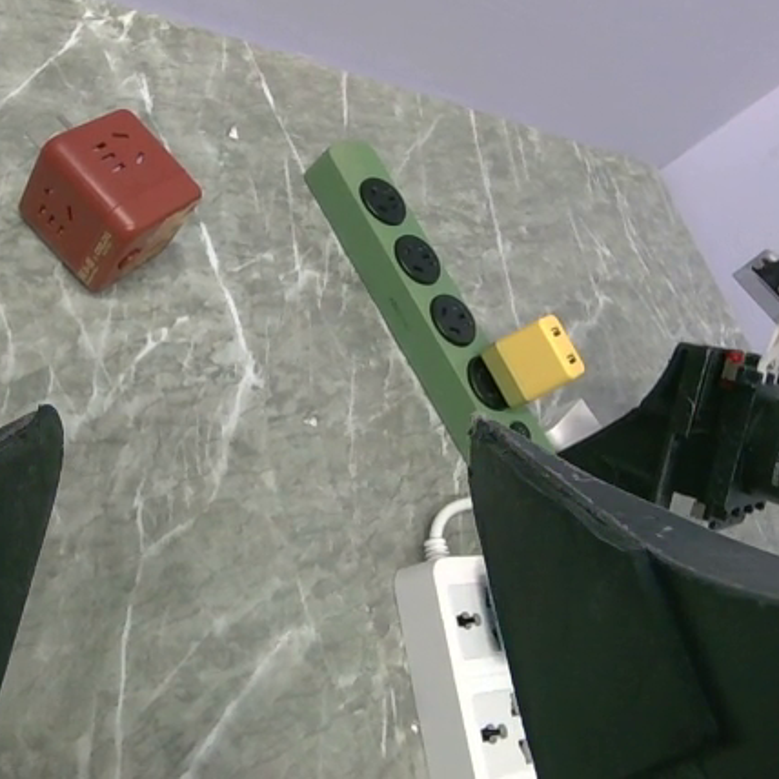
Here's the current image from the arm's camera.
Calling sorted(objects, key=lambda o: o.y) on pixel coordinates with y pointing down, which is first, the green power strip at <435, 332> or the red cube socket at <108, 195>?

the red cube socket

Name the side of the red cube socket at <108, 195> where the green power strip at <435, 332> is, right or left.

right

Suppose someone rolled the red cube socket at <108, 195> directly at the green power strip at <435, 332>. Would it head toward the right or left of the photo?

right

